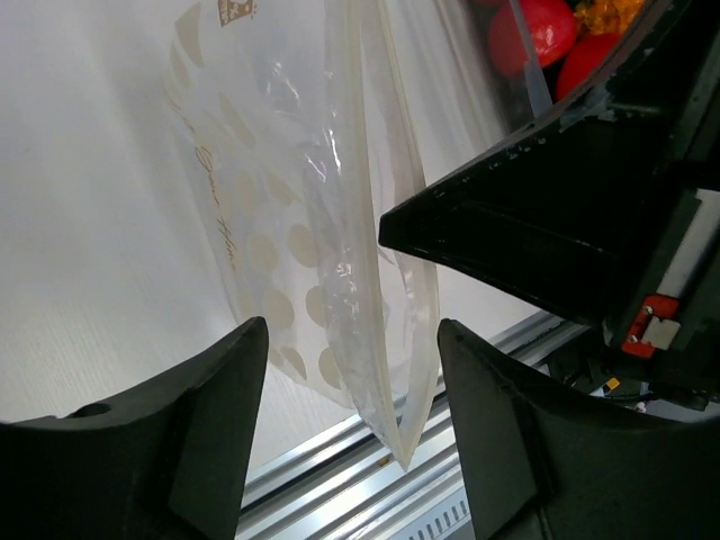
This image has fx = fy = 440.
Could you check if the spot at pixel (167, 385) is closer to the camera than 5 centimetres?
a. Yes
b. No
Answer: b. No
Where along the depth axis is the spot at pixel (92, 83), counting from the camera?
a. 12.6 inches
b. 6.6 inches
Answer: a. 12.6 inches
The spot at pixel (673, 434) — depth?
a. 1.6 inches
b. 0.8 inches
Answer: a. 1.6 inches
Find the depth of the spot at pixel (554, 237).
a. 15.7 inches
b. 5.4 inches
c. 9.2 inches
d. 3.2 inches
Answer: b. 5.4 inches
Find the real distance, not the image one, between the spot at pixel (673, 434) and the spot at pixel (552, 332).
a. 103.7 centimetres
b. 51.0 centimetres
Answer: b. 51.0 centimetres
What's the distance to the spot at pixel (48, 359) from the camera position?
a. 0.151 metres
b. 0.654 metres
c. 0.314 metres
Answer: c. 0.314 metres
